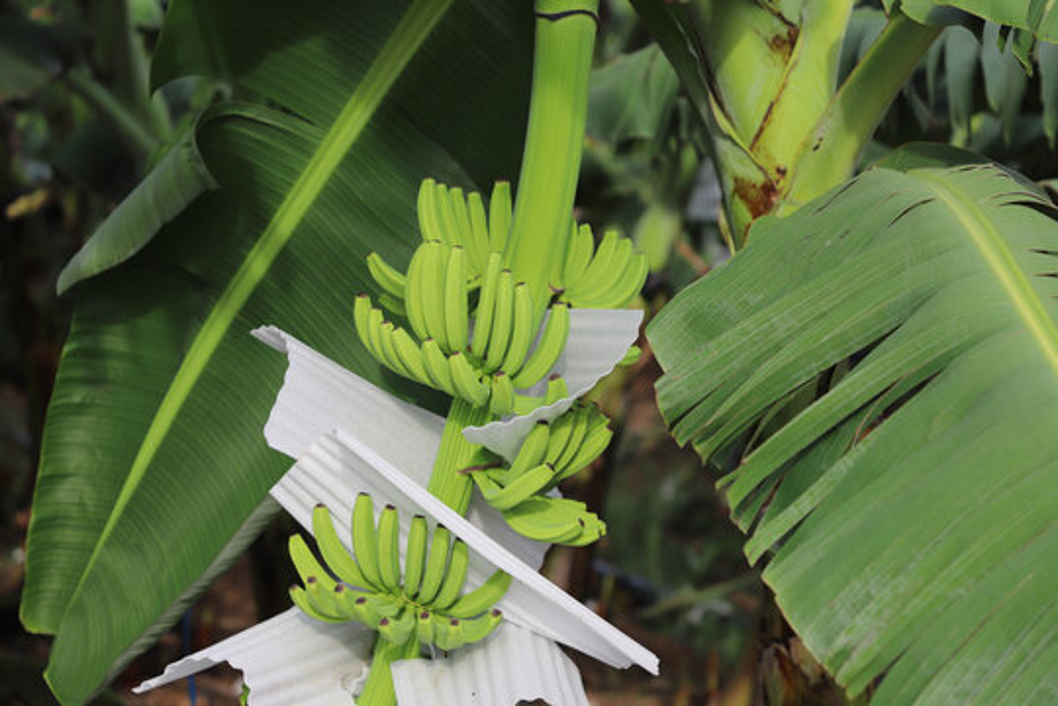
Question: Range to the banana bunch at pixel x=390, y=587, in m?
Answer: 1.80 m

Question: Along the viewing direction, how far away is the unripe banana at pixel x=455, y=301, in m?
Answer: 1.81 m

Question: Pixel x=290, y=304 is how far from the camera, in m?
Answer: 2.21 m

